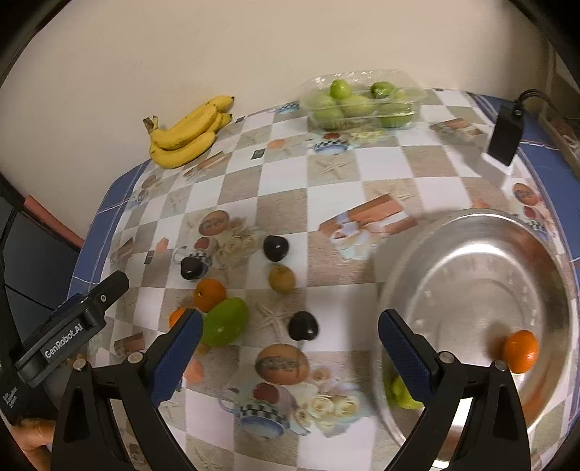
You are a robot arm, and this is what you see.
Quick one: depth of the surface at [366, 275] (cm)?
19.8 cm.
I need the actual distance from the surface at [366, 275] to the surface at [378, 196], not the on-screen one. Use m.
0.094 m.
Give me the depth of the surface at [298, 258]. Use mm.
228 mm.
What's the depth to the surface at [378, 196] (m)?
0.230 m.
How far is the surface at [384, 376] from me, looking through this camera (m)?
0.131 m.
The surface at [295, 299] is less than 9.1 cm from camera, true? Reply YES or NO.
NO.
